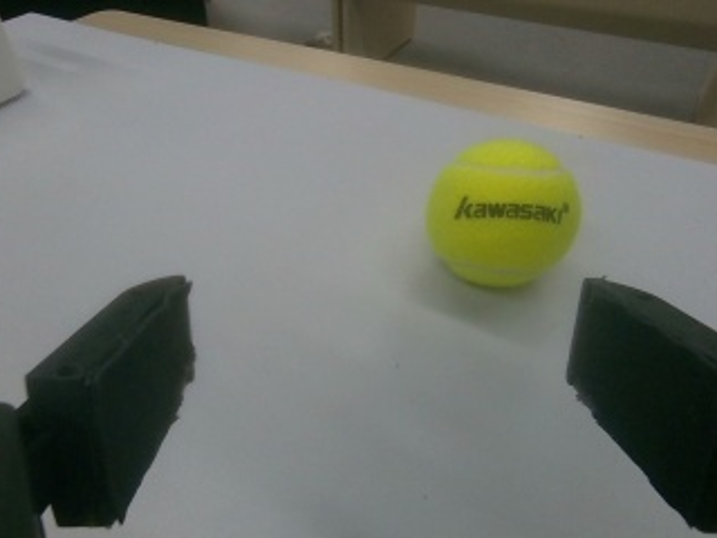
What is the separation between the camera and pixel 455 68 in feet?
6.669

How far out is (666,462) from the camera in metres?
0.078

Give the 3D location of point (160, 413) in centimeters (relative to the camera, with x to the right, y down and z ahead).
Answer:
(-3.2, 2.4, 7.7)

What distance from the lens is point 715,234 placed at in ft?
0.897

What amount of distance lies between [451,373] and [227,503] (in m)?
0.102

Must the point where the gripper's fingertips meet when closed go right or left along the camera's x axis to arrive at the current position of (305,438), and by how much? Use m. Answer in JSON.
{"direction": "left", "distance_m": 0.024}

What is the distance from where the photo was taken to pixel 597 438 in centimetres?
19.1

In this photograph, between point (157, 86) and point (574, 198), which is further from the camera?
point (157, 86)

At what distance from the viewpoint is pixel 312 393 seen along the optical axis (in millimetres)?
202

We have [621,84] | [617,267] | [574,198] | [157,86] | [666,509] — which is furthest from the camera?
[621,84]

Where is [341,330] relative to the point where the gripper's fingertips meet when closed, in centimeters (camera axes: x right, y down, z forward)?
(-1.1, 2.0, 11.1)

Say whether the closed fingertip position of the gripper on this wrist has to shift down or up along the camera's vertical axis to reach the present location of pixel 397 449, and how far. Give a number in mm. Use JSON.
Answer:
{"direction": "down", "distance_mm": 60}

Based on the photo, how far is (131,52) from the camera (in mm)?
454

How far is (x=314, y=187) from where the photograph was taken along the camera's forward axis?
30.0 cm

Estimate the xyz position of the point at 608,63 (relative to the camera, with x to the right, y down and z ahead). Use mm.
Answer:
(1048, -862, 2088)

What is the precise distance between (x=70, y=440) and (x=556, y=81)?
2.224 m

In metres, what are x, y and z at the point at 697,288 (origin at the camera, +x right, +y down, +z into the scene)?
(0.166, 0.009, 0.246)

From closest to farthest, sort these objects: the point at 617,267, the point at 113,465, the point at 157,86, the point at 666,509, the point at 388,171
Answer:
the point at 113,465 < the point at 666,509 < the point at 617,267 < the point at 388,171 < the point at 157,86

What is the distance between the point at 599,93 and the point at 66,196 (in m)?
2.060

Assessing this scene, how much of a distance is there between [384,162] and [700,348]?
10.27 inches

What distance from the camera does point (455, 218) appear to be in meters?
0.209

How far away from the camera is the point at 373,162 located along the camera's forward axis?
1.047ft

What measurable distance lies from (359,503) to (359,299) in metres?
0.095

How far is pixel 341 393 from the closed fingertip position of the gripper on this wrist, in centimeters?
10.0

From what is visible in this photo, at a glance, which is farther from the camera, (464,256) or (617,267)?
(617,267)

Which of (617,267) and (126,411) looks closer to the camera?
(126,411)

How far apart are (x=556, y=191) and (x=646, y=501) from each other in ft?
0.387
